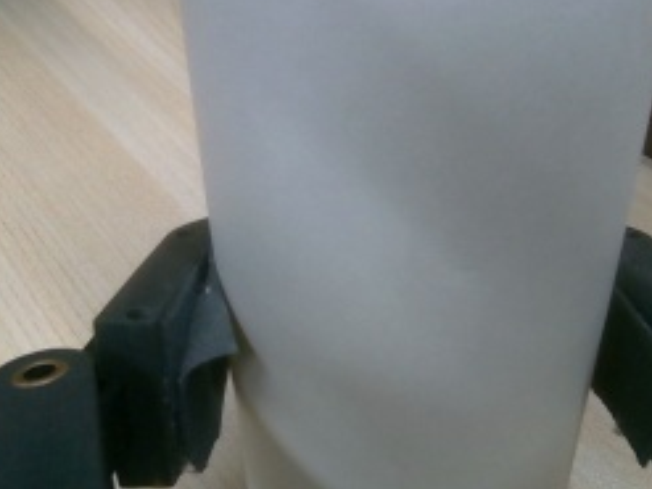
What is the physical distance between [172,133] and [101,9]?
0.265 feet

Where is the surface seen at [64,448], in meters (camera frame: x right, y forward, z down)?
(-0.021, 0.048, 0.016)

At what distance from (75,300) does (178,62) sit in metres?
0.097

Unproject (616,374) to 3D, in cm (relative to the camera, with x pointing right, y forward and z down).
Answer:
(3.6, 7.0, 1.6)

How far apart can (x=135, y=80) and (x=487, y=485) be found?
0.566 ft

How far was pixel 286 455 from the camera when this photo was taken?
71 mm

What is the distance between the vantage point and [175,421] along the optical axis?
0.062 metres

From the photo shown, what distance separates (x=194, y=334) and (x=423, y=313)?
0.089 feet

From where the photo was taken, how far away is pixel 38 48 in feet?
0.671

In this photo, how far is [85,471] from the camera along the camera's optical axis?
0.046 meters

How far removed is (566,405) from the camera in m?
0.068

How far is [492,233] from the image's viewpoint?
0.173ft

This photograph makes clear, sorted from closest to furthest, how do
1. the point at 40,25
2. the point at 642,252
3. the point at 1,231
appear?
the point at 642,252
the point at 1,231
the point at 40,25

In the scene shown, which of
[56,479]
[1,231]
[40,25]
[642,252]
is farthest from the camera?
[40,25]

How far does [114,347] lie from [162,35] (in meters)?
0.178

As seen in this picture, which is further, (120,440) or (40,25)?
(40,25)

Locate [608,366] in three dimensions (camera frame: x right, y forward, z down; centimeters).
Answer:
(3.6, 7.1, 1.5)

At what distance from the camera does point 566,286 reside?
5.8 cm

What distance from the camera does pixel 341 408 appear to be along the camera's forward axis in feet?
0.206

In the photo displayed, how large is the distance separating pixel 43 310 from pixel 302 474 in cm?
9.5

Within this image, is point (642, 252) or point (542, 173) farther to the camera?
point (642, 252)

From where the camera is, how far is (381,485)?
6.6cm

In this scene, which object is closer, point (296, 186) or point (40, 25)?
point (296, 186)
